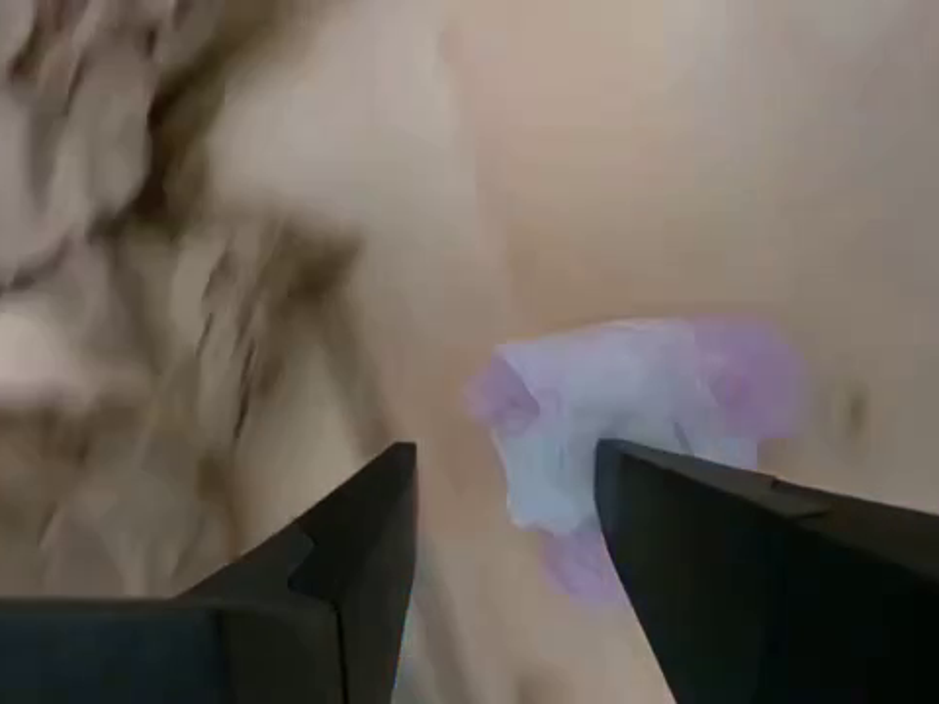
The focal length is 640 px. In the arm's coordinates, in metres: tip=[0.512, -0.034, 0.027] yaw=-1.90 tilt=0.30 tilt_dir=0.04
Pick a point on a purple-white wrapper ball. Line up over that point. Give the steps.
Purple-white wrapper ball: at (640, 423)
Where the gripper would land: (509, 439)
Error right in the image ≈ 0.025 m
Error up in the image ≈ 0.005 m
Image right, in the arm's axes = (cos(yaw), sin(yaw)) = (cos(-1.90), sin(-1.90)) = (-0.323, -0.946)
Image up, in the arm's axes = (-sin(yaw), cos(yaw)) = (0.946, -0.323)
Move = error right · image right + error up · image up = 0.025 · (-0.323, -0.946) + 0.005 · (0.946, -0.323) = (-0.003, -0.025) m
New position = tip + move = (0.512, -0.034) + (-0.003, -0.025) = (0.509, -0.059) m
Length of the move = √((-0.003)² + (-0.025)²) = 0.025 m
Lined up before the move (within 0.02 m)? 0.025 ≥ 0.02, so no
